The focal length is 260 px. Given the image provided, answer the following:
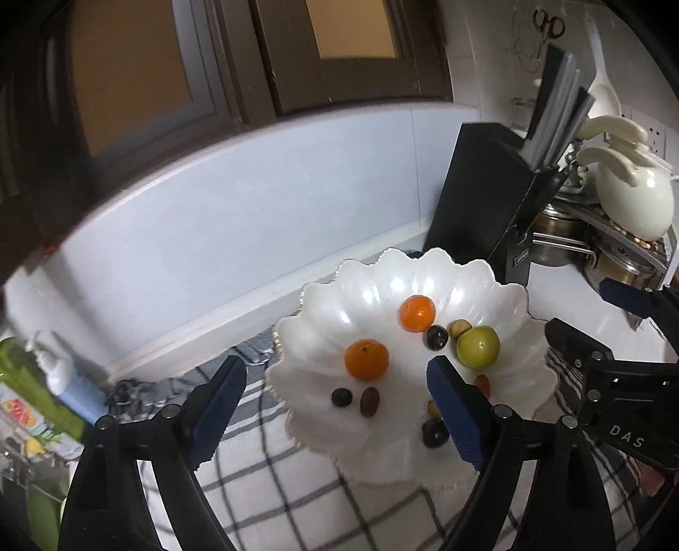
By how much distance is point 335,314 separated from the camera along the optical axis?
0.32 metres

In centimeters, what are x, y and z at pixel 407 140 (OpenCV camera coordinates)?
(10.5, -21.8, 33.0)

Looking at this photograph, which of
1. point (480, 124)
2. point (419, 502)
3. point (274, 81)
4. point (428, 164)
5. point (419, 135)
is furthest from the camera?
point (428, 164)

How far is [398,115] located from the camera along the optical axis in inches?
11.92

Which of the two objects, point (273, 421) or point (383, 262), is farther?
point (383, 262)

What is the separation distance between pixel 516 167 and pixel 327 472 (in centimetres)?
35.2

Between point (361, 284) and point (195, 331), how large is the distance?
23.7 cm

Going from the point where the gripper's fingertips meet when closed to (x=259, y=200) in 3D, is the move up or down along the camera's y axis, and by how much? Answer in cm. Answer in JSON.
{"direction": "up", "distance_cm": 13.8}

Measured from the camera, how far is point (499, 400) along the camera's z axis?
0.667ft

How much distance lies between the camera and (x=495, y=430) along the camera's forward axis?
0.06m

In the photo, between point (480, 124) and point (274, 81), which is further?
point (274, 81)

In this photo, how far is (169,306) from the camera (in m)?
0.29

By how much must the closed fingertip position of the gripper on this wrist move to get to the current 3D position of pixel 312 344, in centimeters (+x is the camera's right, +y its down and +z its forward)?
(-2.7, 2.9, 16.0)

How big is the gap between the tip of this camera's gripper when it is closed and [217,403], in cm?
6.7

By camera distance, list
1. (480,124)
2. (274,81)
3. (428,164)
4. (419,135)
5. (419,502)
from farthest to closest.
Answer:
1. (428,164)
2. (419,135)
3. (274,81)
4. (480,124)
5. (419,502)

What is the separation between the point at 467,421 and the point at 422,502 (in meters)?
0.17

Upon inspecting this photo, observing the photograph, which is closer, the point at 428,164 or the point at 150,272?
the point at 150,272

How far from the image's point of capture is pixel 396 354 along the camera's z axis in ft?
0.95

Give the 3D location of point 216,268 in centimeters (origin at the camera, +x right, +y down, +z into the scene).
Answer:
(-15.1, -2.5, 30.3)

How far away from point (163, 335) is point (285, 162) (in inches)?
11.24

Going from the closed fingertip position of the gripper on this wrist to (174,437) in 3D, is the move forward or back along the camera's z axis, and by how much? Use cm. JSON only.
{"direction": "back", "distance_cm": 7.4}

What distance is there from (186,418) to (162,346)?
319 mm

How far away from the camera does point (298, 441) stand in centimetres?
17.0

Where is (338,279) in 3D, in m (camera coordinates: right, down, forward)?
(0.002, -0.011, 0.328)

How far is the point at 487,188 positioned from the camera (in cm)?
24.4

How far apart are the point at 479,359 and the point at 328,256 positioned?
24.5cm

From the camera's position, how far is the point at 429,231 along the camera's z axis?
381 mm
